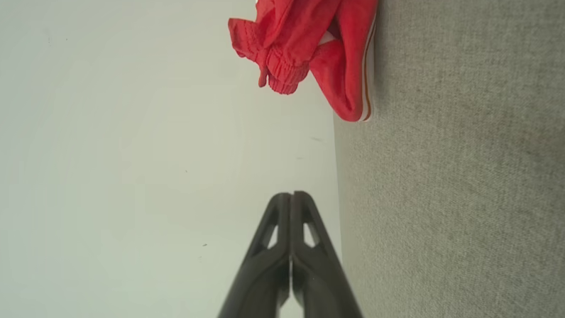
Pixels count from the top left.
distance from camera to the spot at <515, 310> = 127 millimeters
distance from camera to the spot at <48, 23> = 476 millimeters
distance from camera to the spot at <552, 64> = 97 millimeters
